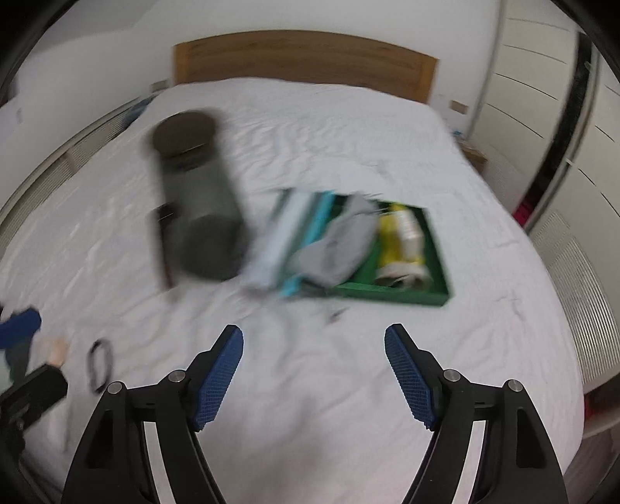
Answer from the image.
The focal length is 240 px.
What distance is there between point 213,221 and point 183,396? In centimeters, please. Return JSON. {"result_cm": 23.3}
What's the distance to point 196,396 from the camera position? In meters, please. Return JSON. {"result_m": 0.065}
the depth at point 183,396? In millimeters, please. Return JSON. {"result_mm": 65}
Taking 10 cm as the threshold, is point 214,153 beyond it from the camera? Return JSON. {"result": true}
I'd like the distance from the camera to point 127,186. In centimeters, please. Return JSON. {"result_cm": 48.1}
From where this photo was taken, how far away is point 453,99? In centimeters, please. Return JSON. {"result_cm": 128.3}
